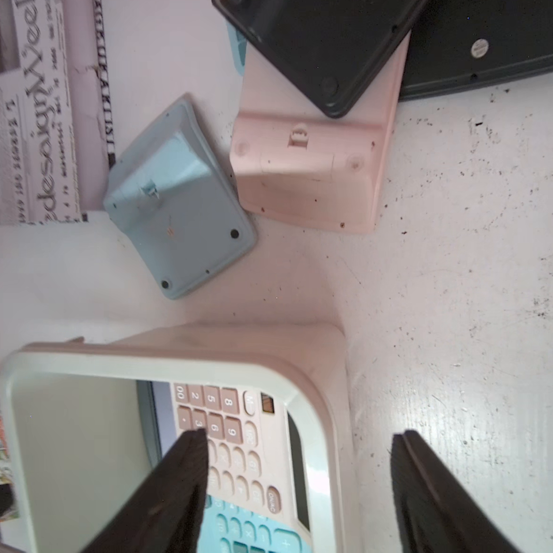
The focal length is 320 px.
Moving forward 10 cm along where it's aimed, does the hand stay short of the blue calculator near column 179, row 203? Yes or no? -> yes
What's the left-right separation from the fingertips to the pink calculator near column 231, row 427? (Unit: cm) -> Should be 5.6 cm left.
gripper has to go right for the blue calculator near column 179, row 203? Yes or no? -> no
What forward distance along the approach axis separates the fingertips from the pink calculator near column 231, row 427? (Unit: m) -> 0.100 m in the pointing direction.
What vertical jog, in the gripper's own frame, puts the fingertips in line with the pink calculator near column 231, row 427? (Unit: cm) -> Move the gripper 11.7 cm down.
